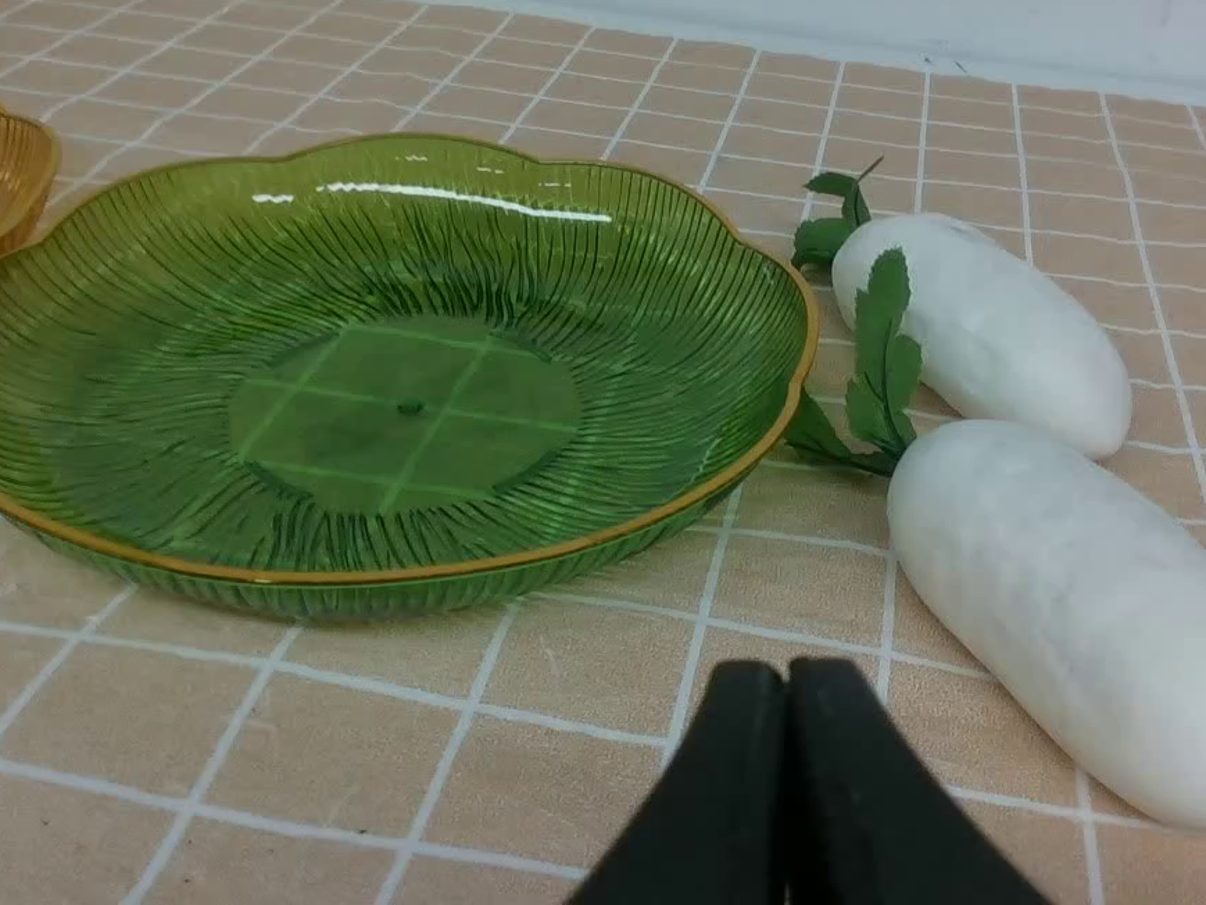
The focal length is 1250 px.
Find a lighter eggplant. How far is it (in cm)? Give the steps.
Position in the image: (1059, 573)
Endpoints: (1023, 706), (1192, 537)
Span in the image = √((1192 - 1023)² + (706 - 537)²) = 239 px
Real span ≈ 5.9 cm
Distance from the camera = focal length · real span / span in the image = 1250 · 5.9 / 239 = 30.9 cm
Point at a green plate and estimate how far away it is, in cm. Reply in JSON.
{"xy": [368, 375], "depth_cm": 41.4}
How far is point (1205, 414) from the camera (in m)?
0.44
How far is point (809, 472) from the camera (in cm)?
38.9
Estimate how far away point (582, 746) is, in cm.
29.1
